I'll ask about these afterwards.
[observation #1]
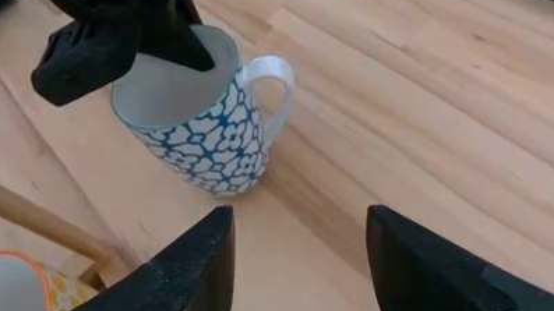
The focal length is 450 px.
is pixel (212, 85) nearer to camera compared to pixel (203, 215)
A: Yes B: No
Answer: A
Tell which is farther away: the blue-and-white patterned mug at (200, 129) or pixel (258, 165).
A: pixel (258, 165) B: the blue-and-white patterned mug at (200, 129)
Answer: A
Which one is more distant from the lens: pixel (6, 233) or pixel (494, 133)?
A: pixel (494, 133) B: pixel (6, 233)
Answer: B
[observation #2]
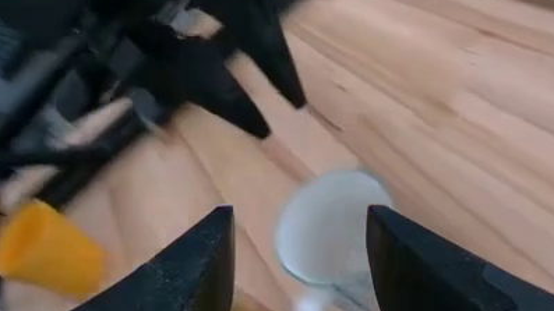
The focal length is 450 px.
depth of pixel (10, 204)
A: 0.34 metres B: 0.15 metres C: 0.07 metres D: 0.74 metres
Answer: D
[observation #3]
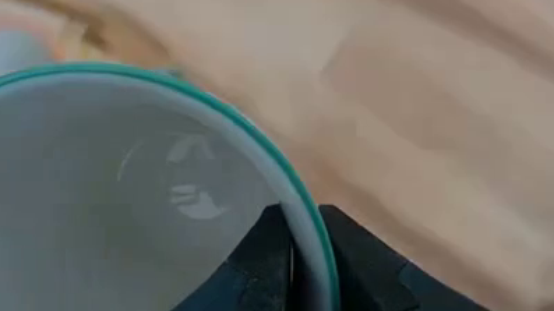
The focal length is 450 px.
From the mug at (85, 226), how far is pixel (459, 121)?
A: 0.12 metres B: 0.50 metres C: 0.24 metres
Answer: C
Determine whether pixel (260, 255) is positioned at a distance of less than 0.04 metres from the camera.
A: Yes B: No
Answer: B
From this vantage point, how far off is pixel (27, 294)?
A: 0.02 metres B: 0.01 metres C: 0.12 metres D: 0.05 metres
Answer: C
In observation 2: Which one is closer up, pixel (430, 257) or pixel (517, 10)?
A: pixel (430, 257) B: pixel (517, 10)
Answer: A
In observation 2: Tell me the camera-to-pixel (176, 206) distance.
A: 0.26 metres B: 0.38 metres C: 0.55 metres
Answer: C
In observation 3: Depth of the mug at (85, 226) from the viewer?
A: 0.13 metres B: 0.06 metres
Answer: A
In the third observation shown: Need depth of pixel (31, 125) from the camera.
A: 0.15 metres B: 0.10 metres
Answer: B
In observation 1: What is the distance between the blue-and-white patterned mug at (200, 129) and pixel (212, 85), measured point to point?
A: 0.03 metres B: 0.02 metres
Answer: A
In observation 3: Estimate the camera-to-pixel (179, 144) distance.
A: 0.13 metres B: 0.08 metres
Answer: A
